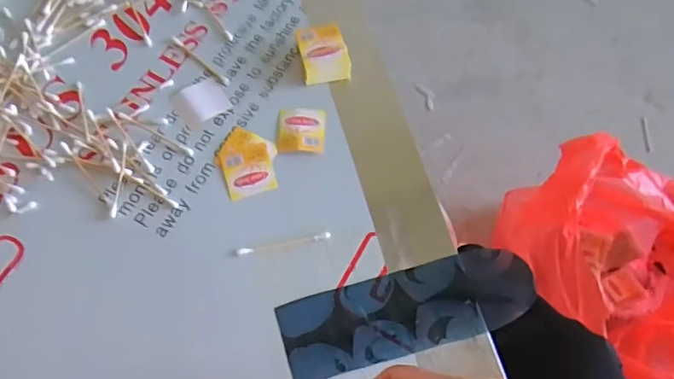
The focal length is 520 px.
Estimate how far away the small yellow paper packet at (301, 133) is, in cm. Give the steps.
Endpoints: (277, 130), (325, 130)
True size ≈ 4.1 cm
Apparent size = 325 - 277 = 48 px
Depth = focal length × true size / apparent size = 520 × 4.1 / 48 = 44.4 cm
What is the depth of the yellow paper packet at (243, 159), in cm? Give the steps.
Endpoints: (236, 126), (236, 201)
True size ≈ 6.2 cm
Apparent size = 201 - 126 = 75 px
Depth = focal length × true size / apparent size = 520 × 6.2 / 75 = 43.0 cm
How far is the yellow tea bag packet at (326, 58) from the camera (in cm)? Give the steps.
Endpoints: (317, 26), (330, 82)
True size ≈ 5.2 cm
Apparent size = √((330 - 317)² + (82 - 26)²) = 57 px
Depth = focal length × true size / apparent size = 520 × 5.2 / 57 = 47.4 cm
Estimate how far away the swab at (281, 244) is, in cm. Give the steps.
Endpoints: (232, 253), (331, 234)
True size ≈ 7.8 cm
Apparent size = √((331 - 232)² + (253 - 234)²) = 101 px
Depth = focal length × true size / apparent size = 520 × 7.8 / 101 = 40.2 cm
